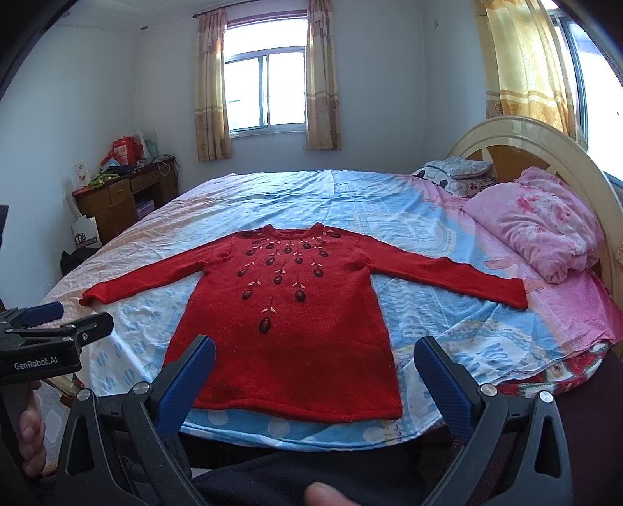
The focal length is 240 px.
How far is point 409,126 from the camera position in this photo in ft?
6.632

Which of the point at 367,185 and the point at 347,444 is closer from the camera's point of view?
the point at 347,444

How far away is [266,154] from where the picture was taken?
229.1cm

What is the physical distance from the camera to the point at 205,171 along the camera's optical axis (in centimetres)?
236.9

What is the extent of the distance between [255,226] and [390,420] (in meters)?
0.637

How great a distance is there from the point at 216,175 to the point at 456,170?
2.346m

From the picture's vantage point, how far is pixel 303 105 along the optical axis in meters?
2.090

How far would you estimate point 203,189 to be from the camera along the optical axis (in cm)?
132.3

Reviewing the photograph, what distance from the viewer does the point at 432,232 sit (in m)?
0.662

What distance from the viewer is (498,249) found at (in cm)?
57.9

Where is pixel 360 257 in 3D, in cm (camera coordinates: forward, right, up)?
(50.6, 10.1, 2.2)

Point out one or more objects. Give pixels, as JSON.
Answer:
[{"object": "window", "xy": [265, 90]}, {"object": "pink quilt", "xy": [541, 226]}, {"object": "round headboard", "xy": [537, 136]}]

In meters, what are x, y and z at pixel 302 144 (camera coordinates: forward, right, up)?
(2.228, -0.114, 1.262)

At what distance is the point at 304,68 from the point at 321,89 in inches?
13.11

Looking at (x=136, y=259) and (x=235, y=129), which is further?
(x=235, y=129)

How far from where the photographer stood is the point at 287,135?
2.185 meters

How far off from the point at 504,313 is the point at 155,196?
2.879 meters

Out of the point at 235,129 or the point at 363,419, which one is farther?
the point at 235,129
